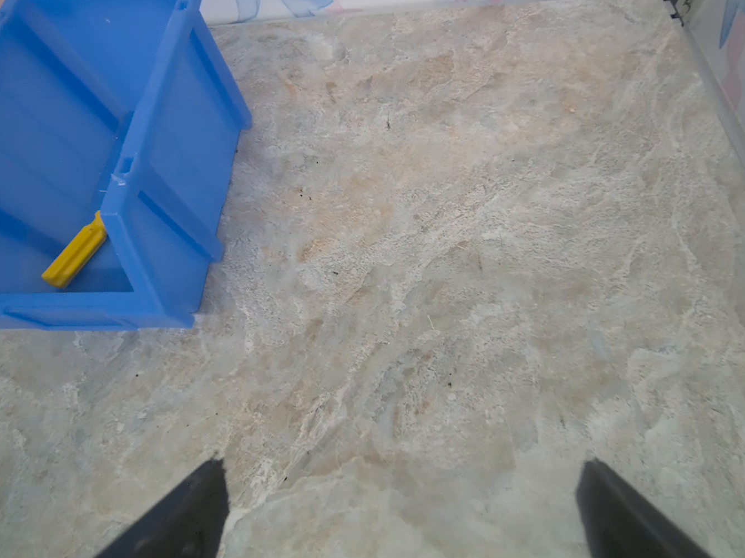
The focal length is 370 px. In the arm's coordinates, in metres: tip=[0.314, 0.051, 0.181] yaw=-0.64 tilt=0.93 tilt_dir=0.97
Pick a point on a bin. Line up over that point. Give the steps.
Bin: at (89, 113)
Where the gripper would land: (440, 477)
Offset right in the image ~ -0.314 m
Offset up in the image ~ 0.270 m
Image right, in the arm's axes = (cos(yaw), sin(yaw)) = (cos(-0.64), sin(-0.64)) = (0.802, -0.597)
Image up, in the arm's axes = (-sin(yaw), cos(yaw)) = (0.597, 0.802)
Move = offset right * image right + offset up * image up = -0.314 * (0.802, -0.597) + 0.270 * (0.597, 0.802) = (-0.091, 0.404) m
Goal = tip + move = (0.314, 0.051) + (-0.091, 0.404) = (0.223, 0.455) m
Distance to move = sqrt((-0.091)**2 + 0.404**2) = 0.414 m
Lined up to begin with (within 0.02 m)? 0.414 >= 0.02, so no
